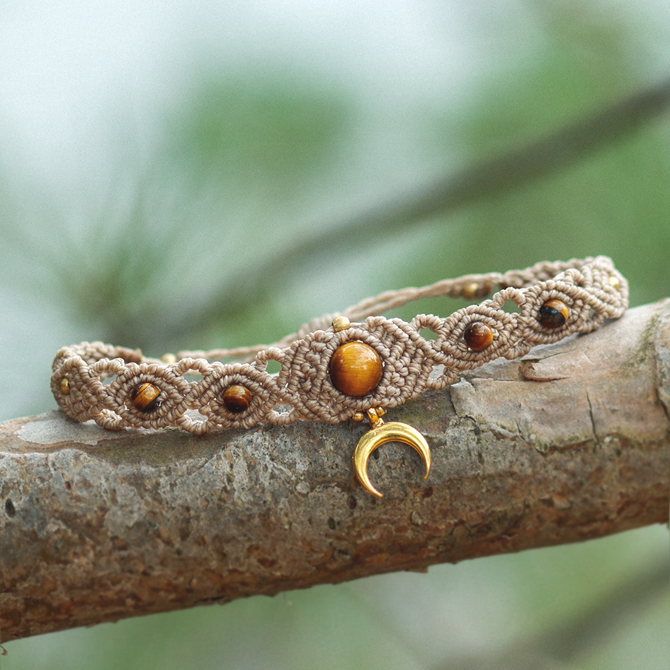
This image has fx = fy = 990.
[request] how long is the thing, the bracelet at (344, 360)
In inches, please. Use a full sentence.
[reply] The real-world length of the bracelet at (344, 360) comes to approximately 3.4in.
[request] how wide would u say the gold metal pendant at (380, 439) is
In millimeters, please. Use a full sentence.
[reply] The real-world width of the gold metal pendant at (380, 439) is close to 10mm.
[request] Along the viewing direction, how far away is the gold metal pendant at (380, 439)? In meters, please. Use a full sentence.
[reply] The gold metal pendant at (380, 439) sits 0.142m from the camera.
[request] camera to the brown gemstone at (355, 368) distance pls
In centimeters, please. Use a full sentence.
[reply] The estimated depth of the brown gemstone at (355, 368) from the camera is 14.4cm.
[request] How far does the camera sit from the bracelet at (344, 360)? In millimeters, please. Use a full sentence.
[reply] The bracelet at (344, 360) has a depth from the camera of 145mm.
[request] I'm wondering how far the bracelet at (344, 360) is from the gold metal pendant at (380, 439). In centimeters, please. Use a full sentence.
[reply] As the crow flies, the gold metal pendant at (380, 439) to the bracelet at (344, 360) is 1.3cm.
